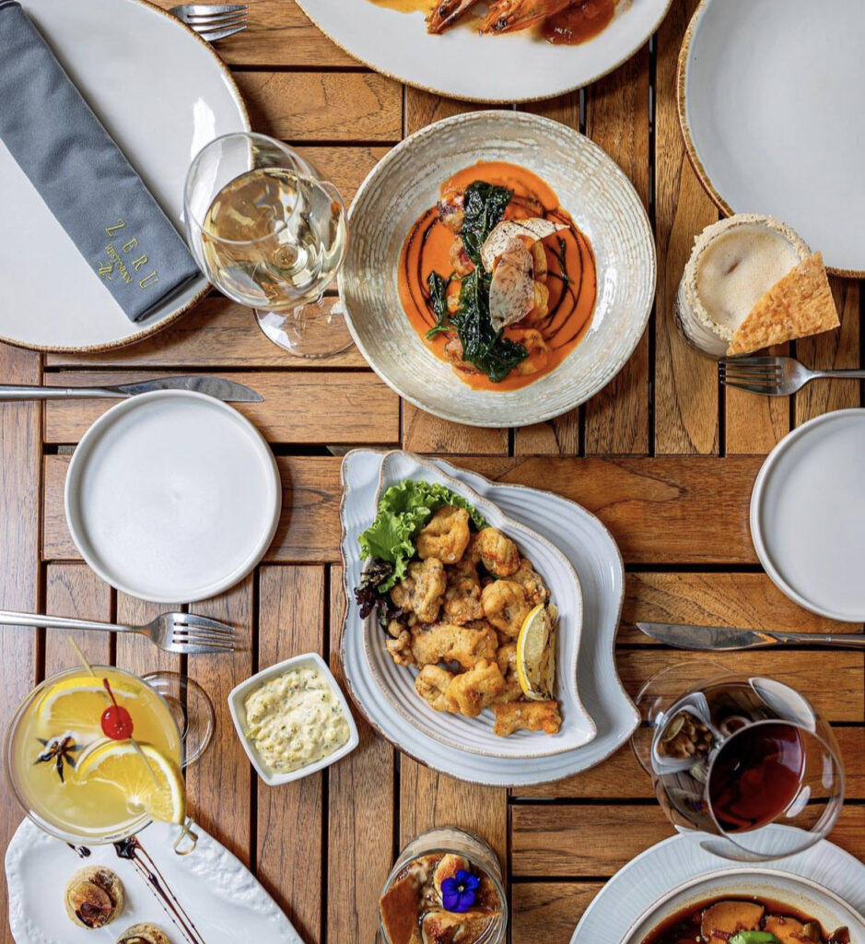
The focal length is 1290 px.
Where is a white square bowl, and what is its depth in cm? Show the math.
Position in the image: (242, 725)
Edges: (267, 668), (311, 772)
Size in pixels = sqrt((311 - 267)^2 + (772 - 668)^2) = 113 px
Real size: about 8.4 cm
Depth = focal length * real size / size in pixels = 1290 * 8.4 / 113 = 95.9 cm
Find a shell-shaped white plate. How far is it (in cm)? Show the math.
Position in the image: (590, 656)
Edges: (355, 449), (606, 755)
Size in pixels = sqrt((606 - 355)^2 + (755 - 449)^2) = 396 px
Real size: about 29.4 cm
Depth = focal length * real size / size in pixels = 1290 * 29.4 / 396 = 95.8 cm
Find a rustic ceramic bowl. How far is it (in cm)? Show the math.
Position in the image: (575, 194)
Edges: (340, 292), (651, 230)
Size in pixels = sqrt((651 - 340)^2 + (292 - 230)^2) = 317 px
Real size: about 23.4 cm
Depth = focal length * real size / size in pixels = 1290 * 23.4 / 317 = 95.2 cm
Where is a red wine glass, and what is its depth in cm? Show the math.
Position in the image: (739, 761)
Edges: (644, 687), (827, 832)
Size in pixels = sqrt((827 - 644)^2 + (832 - 687)^2) = 233 px
Real size: about 15.4 cm
Depth = focal length * real size / size in pixels = 1290 * 15.4 / 233 = 85.3 cm
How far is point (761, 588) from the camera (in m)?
0.98
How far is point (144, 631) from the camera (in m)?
0.97
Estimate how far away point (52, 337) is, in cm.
96.2
